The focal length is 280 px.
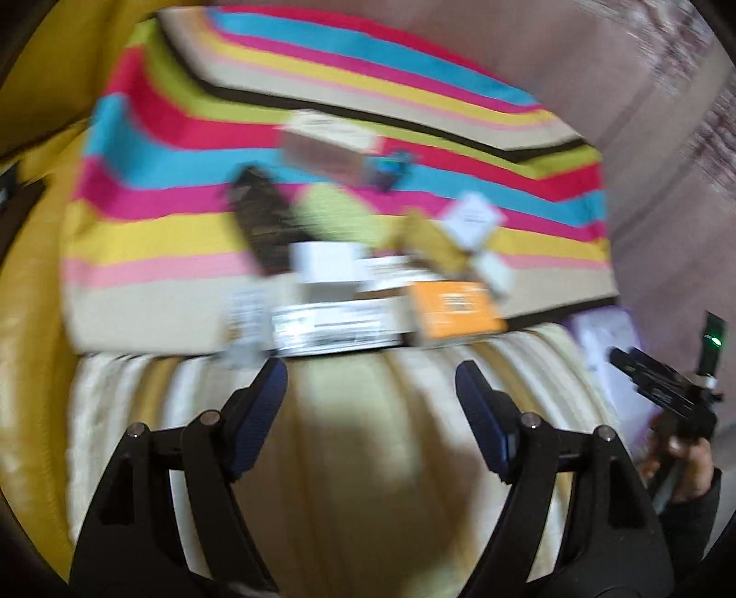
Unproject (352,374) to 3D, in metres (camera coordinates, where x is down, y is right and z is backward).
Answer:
(0.053, -0.012, -0.174)

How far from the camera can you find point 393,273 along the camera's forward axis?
0.229 m

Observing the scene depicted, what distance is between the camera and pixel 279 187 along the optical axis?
207 millimetres

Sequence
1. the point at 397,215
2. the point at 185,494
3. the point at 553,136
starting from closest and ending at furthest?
the point at 185,494, the point at 397,215, the point at 553,136

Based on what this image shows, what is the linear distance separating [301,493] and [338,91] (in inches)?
20.83

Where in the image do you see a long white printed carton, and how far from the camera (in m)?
[336,329], 0.178 m

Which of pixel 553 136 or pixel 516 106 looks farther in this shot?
pixel 516 106

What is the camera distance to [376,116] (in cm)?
41.1

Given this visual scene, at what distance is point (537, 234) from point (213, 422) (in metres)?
0.464

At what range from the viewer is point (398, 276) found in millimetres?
229

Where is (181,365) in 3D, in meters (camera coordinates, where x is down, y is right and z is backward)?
(0.048, -0.122, -0.148)

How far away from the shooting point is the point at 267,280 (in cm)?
20.5

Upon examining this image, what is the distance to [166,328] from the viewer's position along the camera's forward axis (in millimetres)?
161

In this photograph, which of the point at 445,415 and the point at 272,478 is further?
the point at 445,415

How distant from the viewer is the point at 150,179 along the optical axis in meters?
0.204

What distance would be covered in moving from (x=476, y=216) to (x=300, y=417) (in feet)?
0.624

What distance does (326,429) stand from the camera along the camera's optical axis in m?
0.136

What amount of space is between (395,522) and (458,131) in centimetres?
60.9

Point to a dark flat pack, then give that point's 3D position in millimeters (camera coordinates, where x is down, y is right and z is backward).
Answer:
(265, 226), at (-44, -72, -181)
